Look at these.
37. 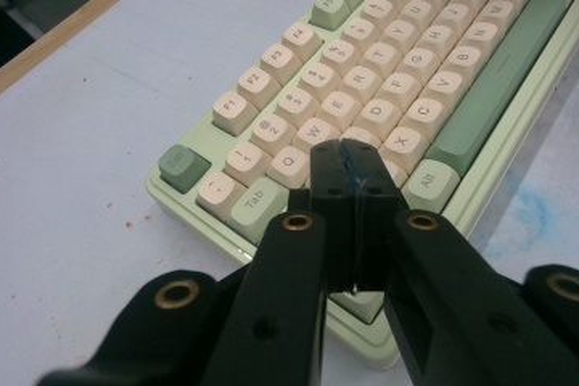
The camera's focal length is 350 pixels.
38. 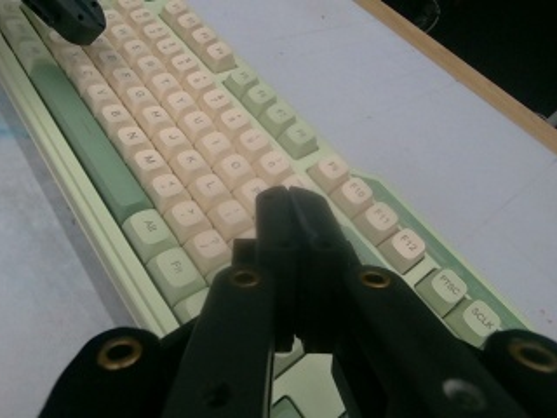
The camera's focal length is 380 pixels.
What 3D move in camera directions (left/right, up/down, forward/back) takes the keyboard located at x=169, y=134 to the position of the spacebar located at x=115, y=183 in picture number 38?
Left: 0.020 m; down: 0.028 m; back: 0.025 m
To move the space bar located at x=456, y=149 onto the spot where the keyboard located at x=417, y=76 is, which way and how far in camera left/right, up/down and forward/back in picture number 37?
Left: 0.009 m; up: 0.038 m; forward: 0.024 m
